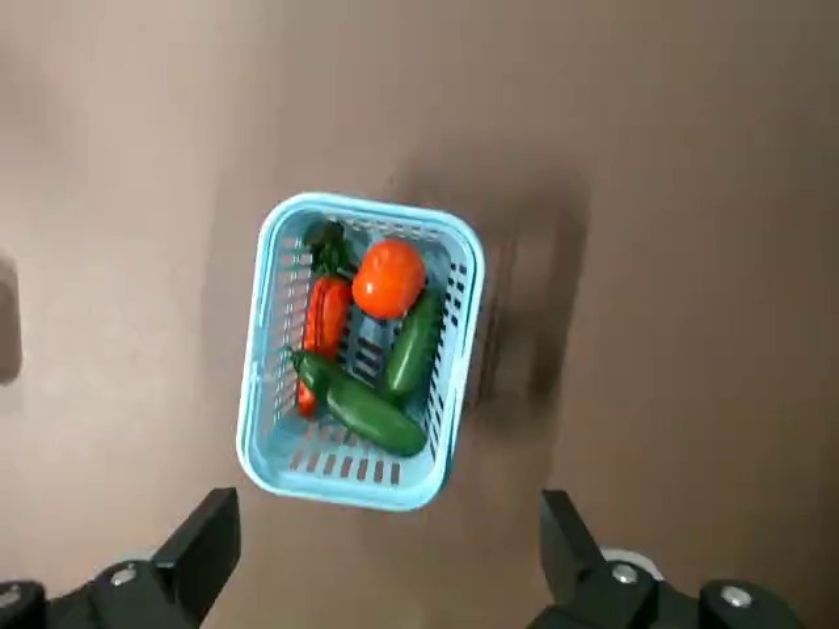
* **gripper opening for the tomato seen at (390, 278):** 68 mm
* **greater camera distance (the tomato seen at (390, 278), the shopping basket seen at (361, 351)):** the shopping basket
